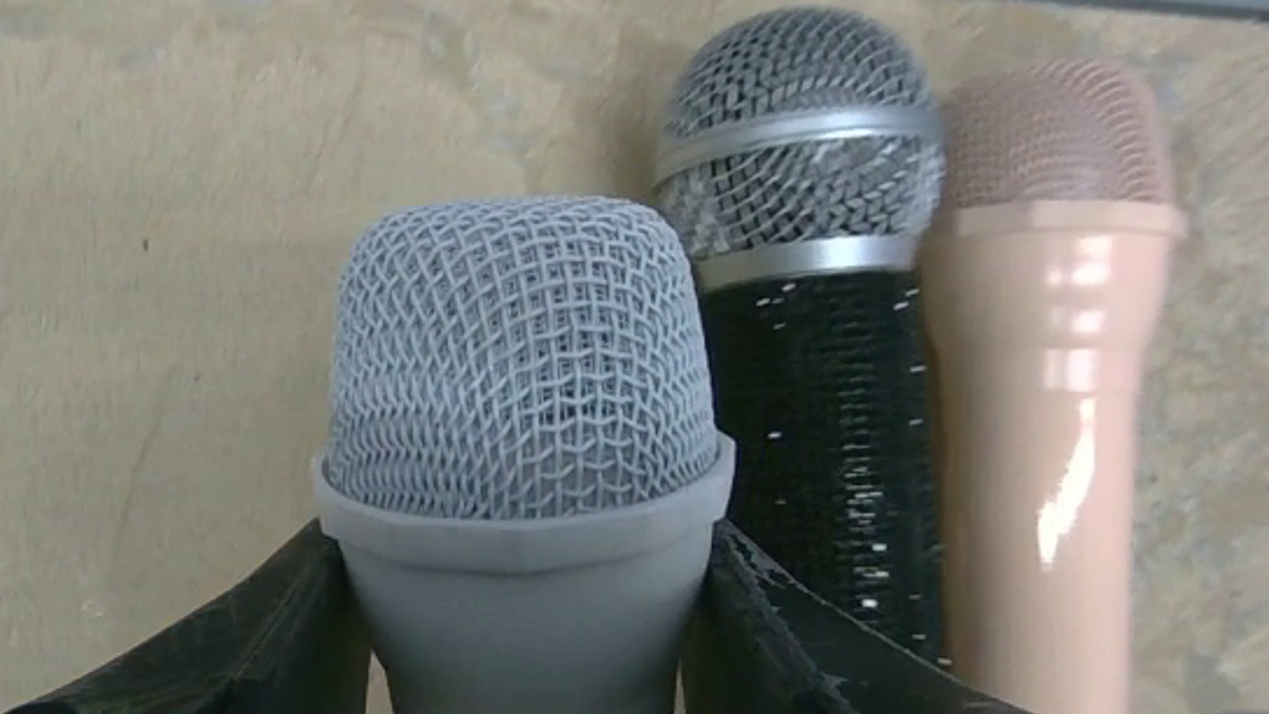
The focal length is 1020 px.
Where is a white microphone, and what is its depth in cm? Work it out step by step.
Pixel: (521, 472)
Edges: (351, 575), (703, 575)
Span in the image = 703 - 351 = 352 px
Physical span ≈ 4.0 cm
Depth = focal length · physical span / span in the image = 1020 · 4.0 / 352 = 11.6 cm
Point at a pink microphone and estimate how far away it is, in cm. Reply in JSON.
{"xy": [1057, 227], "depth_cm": 18.0}
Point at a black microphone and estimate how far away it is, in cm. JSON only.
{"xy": [803, 134], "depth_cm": 16.5}
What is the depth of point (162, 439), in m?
0.17
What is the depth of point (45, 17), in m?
0.17
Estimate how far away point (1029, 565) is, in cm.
18.5
